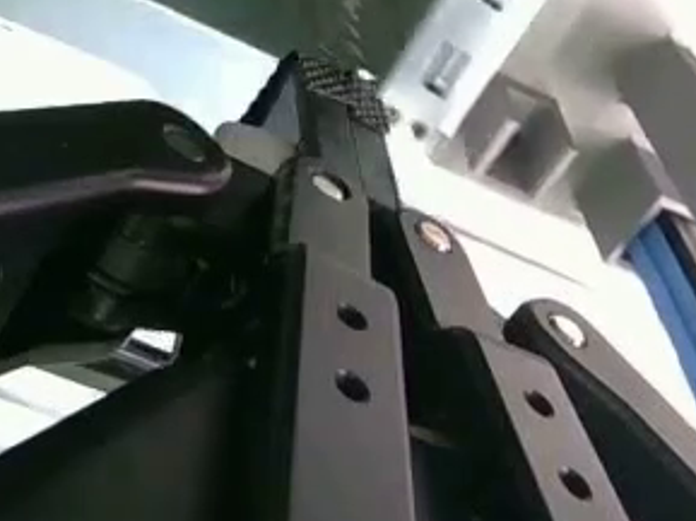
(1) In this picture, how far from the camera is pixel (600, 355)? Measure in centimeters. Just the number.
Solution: 11.7
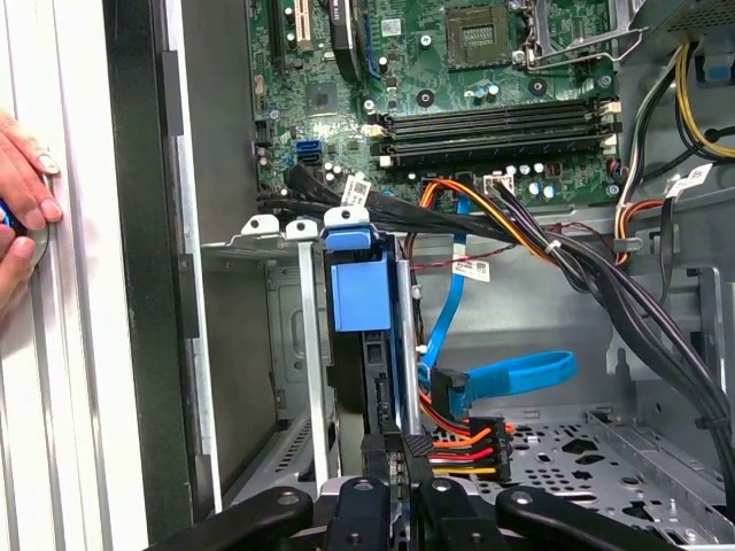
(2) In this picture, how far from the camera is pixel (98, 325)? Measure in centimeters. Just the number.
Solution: 35.6
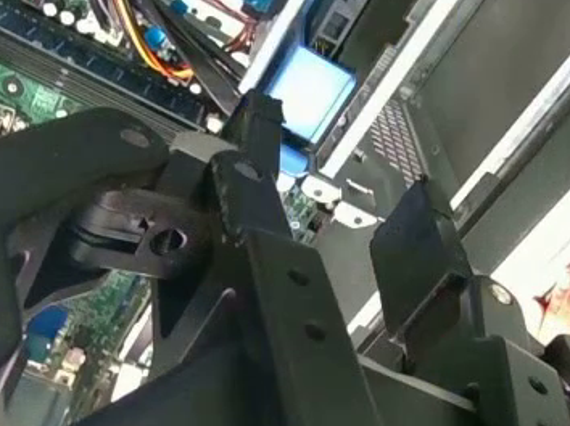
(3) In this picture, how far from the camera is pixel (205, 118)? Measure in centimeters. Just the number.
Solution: 34.3
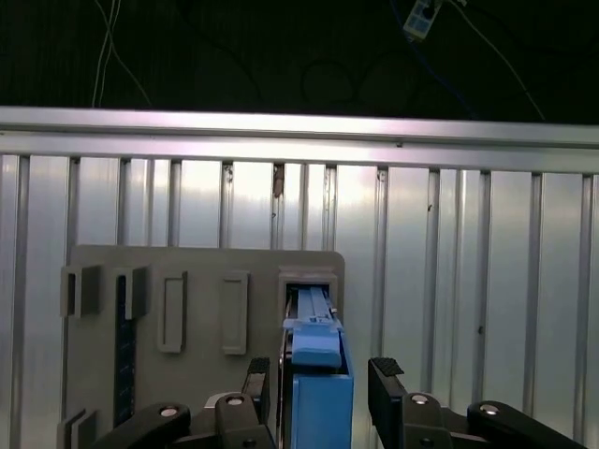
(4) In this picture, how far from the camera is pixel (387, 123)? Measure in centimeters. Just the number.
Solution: 28.5
